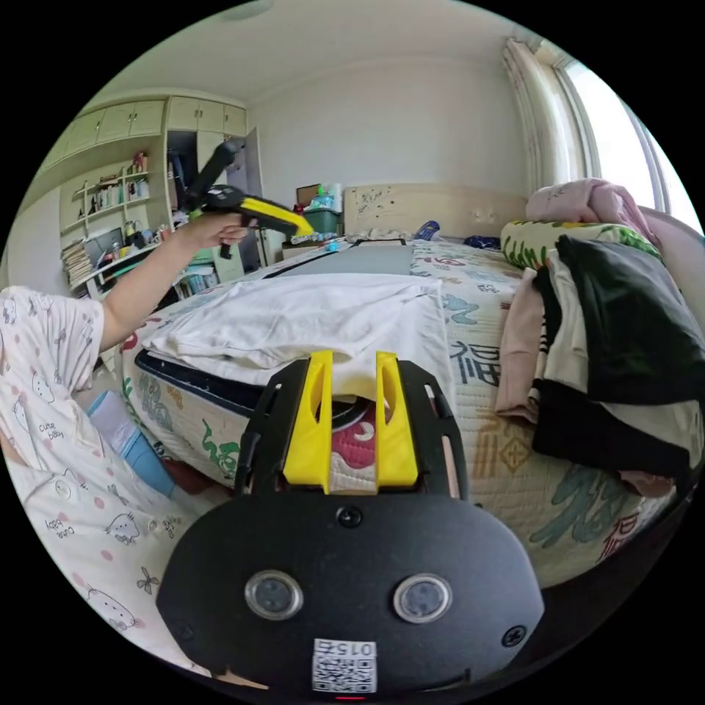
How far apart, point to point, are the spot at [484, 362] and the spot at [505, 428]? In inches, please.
Around 4.7 in
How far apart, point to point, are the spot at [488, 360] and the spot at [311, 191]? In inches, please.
Around 120.8 in
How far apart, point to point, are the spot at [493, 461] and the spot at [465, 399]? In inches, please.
Around 3.1 in
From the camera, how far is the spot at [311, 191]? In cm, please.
Around 224.1 cm
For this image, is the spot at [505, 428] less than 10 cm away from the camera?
No
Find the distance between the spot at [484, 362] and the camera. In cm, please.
Around 26.7 cm
